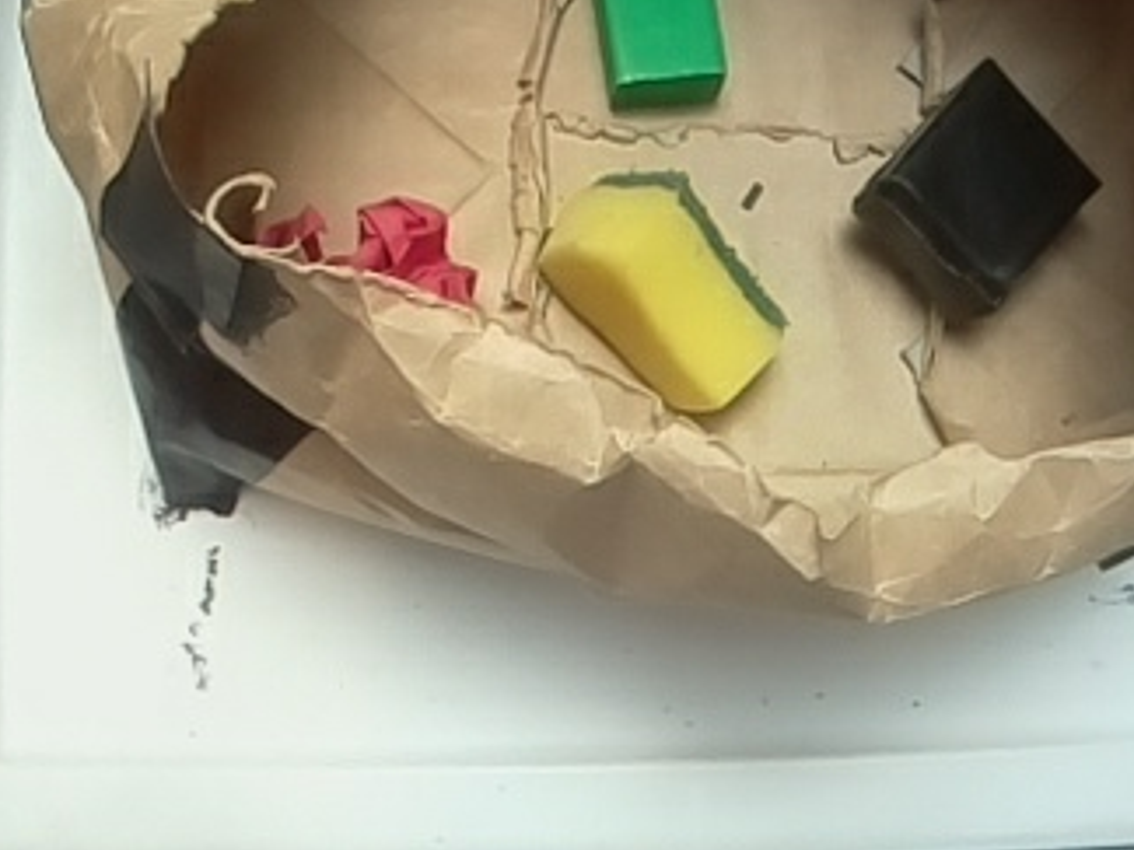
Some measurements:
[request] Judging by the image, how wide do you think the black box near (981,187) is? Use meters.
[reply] 0.050 m
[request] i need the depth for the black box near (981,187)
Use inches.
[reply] 10.6 in
